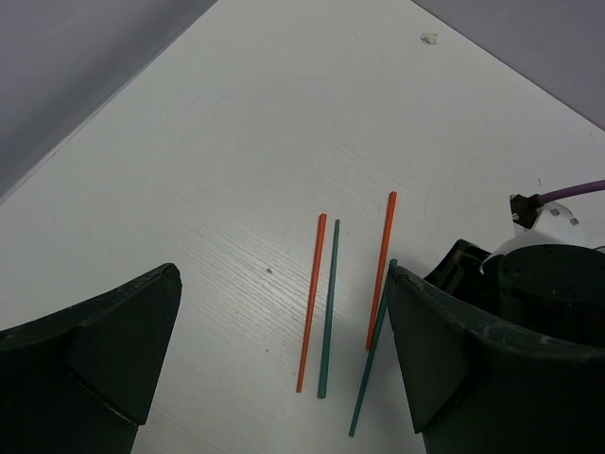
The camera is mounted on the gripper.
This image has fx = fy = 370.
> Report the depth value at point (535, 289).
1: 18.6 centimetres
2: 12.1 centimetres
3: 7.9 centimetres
1
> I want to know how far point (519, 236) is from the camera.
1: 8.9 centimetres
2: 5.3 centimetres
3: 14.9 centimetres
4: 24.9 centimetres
4
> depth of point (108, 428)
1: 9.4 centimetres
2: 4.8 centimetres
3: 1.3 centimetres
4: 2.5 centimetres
1
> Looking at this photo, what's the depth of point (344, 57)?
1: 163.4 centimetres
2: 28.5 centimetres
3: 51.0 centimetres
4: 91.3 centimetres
3
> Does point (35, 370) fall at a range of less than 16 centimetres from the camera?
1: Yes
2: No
1
